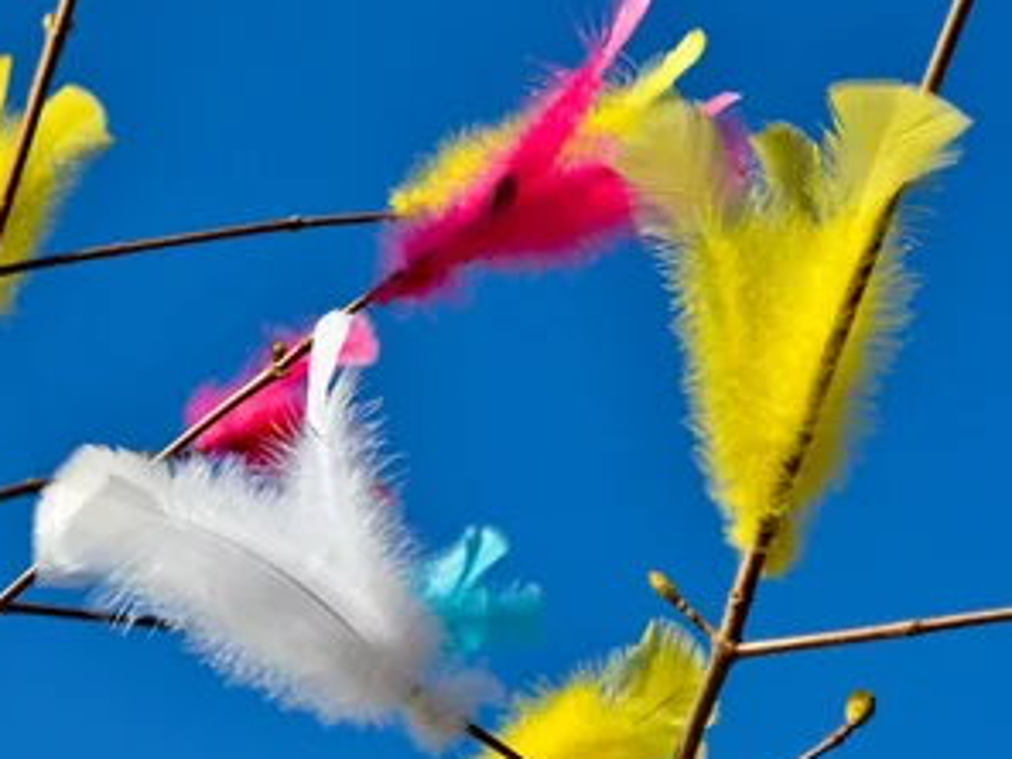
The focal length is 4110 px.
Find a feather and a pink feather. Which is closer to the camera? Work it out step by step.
Feather: pixel (784, 285), depth ≈ 95.0 cm
Pink feather: pixel (531, 182), depth ≈ 109.3 cm
Comparison: 95.0 < 109.3
Closer to the camera: feather
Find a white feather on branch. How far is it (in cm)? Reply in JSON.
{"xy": [271, 565], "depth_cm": 92.8}
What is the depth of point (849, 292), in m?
0.94
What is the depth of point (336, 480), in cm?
94.5
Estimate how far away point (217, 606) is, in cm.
92.7
